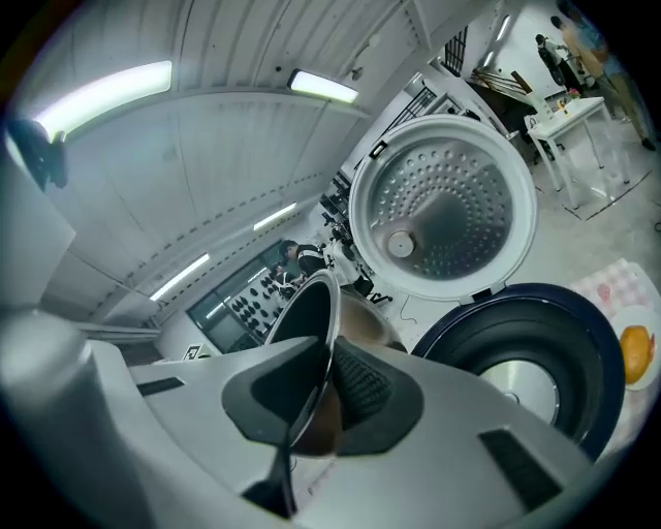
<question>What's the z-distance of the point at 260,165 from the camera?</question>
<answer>6.9 feet</answer>
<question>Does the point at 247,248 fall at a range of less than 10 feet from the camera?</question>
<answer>no</answer>
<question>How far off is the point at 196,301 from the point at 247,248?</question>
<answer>6.6 feet</answer>
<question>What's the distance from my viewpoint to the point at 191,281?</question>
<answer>10.6 feet</answer>
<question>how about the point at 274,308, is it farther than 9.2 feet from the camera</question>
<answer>yes</answer>
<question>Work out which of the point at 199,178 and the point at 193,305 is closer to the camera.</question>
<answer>the point at 199,178</answer>
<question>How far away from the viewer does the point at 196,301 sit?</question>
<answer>10.8 feet</answer>
